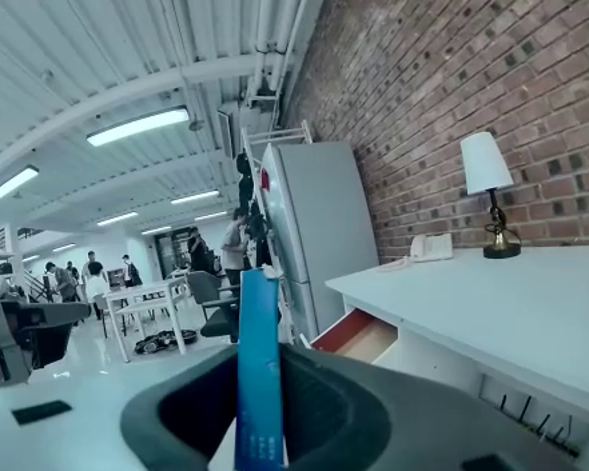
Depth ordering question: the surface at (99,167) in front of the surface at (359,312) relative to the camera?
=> no
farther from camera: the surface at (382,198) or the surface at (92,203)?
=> surface at (92,203)
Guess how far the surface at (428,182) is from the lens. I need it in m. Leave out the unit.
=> 0.88
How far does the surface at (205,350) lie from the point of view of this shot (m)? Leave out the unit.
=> 1.70
